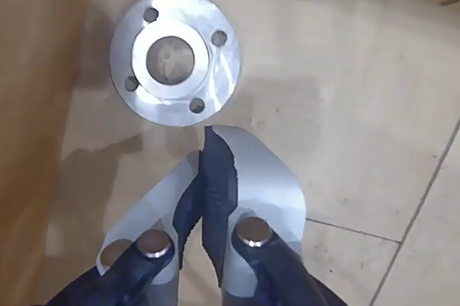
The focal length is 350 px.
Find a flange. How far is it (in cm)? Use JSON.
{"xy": [176, 56], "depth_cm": 15.4}
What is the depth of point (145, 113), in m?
0.16
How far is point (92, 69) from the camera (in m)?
0.16
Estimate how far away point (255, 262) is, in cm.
8.0
